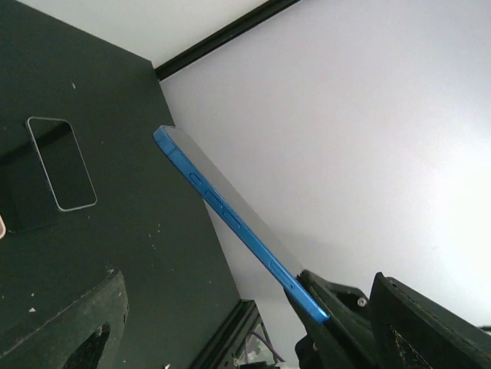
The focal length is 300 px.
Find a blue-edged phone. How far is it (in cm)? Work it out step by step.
Position in the image: (178, 146)
Opposite edges: (161, 126), (327, 318)
Size in the image = √((327 − 161)² + (318 − 126)²) = 254 px
Actual size ≈ 14.1 cm
Depth = focal length × actual size ÷ size in the image = 300 × 14.1 ÷ 254 = 16.7 cm
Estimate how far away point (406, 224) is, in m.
0.729
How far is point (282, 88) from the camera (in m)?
0.784
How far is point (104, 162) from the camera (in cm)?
54.9
